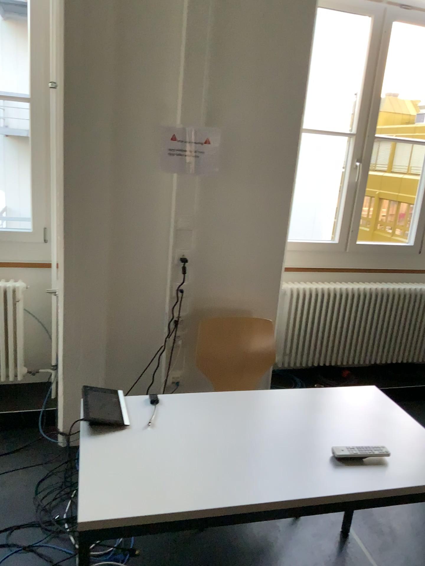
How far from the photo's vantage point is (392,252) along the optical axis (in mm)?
3479

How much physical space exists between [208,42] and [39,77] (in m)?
0.95

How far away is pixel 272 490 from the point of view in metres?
1.30

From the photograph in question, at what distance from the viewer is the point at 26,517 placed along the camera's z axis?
2.05 metres

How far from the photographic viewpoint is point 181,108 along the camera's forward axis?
7.41ft

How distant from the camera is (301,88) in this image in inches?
94.3

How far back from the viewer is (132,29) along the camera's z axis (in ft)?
6.99

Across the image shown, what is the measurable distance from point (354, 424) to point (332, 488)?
1.27 ft

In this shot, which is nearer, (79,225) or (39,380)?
(79,225)

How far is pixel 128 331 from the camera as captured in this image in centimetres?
253

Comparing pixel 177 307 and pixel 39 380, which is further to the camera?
pixel 39 380

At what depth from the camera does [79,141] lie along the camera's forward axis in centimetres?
218

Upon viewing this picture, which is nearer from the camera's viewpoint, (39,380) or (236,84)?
(236,84)

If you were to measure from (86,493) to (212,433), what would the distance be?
1.48 feet

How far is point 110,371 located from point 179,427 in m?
1.11

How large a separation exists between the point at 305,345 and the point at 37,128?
220cm

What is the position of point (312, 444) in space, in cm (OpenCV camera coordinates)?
(32, 54, 152)

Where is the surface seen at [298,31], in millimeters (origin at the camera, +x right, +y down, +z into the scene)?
(429, -1213, 2320)

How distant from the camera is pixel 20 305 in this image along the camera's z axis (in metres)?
2.73

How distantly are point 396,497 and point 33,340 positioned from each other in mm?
2252

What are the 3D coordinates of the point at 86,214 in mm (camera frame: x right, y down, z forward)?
(-607, -302, 2279)

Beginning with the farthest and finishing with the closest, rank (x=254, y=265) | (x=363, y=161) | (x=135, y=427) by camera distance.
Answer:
(x=363, y=161), (x=254, y=265), (x=135, y=427)

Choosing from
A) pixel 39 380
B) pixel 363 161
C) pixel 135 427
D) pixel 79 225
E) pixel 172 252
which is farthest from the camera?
pixel 363 161
